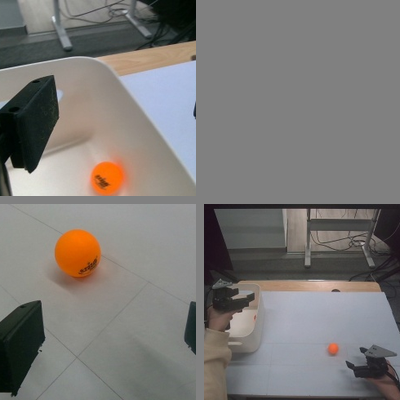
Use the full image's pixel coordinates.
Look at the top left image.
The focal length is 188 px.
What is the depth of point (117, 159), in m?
0.24
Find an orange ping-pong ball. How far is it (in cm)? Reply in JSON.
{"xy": [106, 178], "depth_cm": 24.1}
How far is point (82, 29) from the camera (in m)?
1.83
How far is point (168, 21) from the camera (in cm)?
197.6
